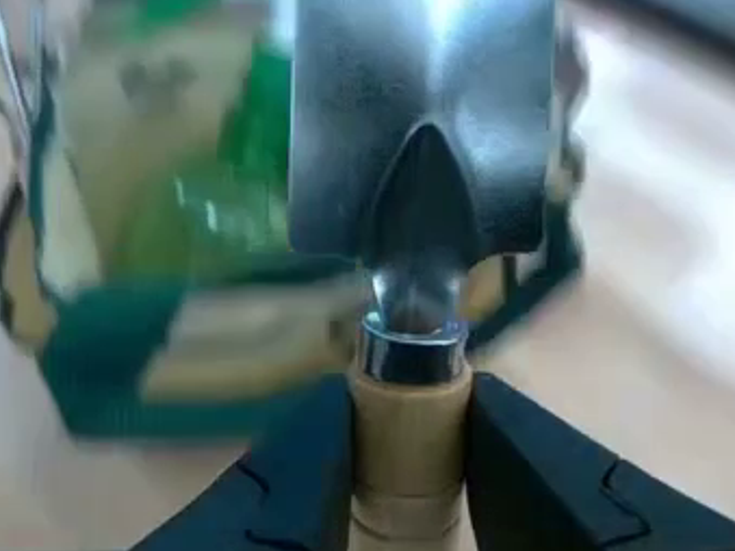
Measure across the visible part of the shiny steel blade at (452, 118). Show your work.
True size ≈ 3.2 cm
Edges: (293, 118), (549, 118)
Size in pixels = 549 − 293 = 256 px
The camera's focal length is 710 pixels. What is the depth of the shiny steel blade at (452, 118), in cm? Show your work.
Distance = focal length × true size ÷ size in pixels = 710 × 3.2 ÷ 256 = 8.9 cm
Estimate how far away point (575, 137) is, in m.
0.42
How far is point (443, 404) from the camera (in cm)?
9.3
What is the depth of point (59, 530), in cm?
28.2
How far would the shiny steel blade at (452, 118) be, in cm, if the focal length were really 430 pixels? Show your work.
Distance = focal length × true size ÷ size in pixels = 430 × 3.2 ÷ 256 = 5.4 cm
